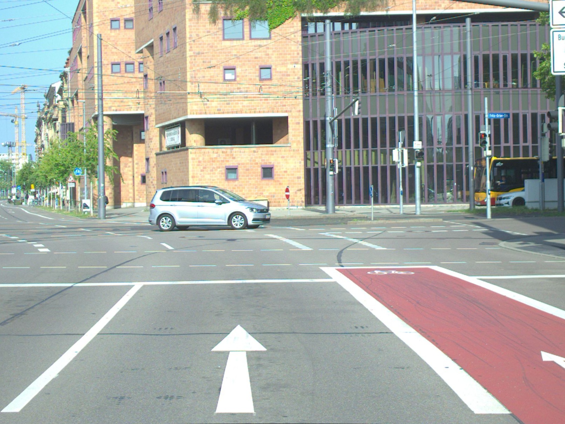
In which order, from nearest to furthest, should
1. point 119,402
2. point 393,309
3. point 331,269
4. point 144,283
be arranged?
point 119,402
point 393,309
point 144,283
point 331,269

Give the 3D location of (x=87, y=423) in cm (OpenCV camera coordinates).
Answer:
(-126, 135, 777)

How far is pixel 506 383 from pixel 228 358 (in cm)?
257

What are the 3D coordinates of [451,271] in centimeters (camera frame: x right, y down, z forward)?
(294, 103, 2111)

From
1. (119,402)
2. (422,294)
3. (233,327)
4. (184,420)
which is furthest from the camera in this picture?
(422,294)

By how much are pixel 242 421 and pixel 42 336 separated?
487 cm

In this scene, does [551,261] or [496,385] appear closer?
[496,385]

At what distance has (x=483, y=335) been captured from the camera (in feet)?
40.1

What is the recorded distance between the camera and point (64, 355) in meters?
10.8

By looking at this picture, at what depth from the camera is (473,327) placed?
12.9 m

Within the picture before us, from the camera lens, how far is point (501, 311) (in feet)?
47.3

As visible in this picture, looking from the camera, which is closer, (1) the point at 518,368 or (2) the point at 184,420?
(2) the point at 184,420

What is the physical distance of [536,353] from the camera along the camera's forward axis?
10883 mm

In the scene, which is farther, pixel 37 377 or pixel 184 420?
pixel 37 377

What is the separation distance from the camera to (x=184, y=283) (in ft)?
61.3

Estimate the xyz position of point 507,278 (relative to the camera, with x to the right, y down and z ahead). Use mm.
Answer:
(3563, 1048, 19183)

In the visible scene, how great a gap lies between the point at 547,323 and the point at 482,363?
3.15 m

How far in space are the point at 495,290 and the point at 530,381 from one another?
7785 mm

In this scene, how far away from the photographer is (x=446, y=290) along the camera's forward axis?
672 inches

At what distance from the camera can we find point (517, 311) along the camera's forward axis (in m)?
14.5

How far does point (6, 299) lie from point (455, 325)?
638 cm

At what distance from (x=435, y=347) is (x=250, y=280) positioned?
8.04 meters

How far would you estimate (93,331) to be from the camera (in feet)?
41.1
